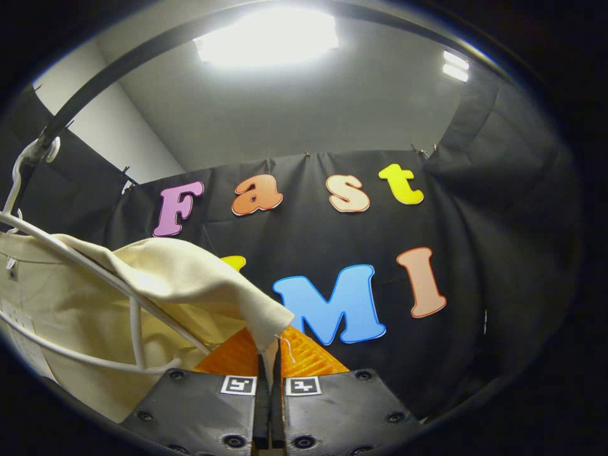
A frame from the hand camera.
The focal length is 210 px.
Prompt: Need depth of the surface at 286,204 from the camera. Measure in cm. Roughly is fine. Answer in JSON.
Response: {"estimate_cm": 85}

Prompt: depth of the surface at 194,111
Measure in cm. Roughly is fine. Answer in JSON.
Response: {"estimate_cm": 162}

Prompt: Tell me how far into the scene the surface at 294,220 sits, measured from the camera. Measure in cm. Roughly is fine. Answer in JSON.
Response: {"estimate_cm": 79}

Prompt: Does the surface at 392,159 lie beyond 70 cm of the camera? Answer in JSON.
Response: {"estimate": true}

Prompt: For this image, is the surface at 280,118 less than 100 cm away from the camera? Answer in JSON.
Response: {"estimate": false}

